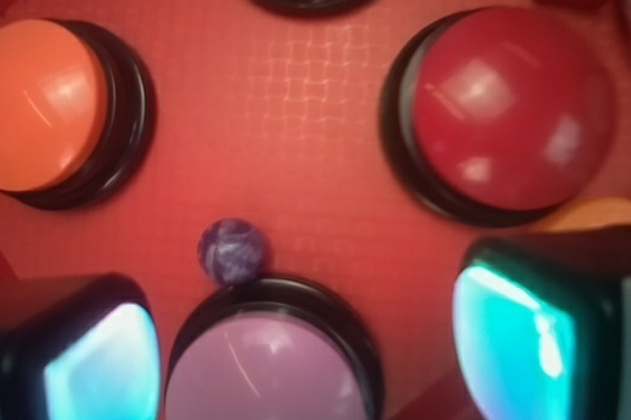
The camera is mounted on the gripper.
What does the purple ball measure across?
1.0 inches

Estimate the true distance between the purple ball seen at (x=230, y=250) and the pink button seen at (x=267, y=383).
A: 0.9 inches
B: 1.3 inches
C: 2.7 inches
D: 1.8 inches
D

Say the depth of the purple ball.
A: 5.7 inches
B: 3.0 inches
A

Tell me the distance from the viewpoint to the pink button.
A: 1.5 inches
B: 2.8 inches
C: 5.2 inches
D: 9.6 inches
C

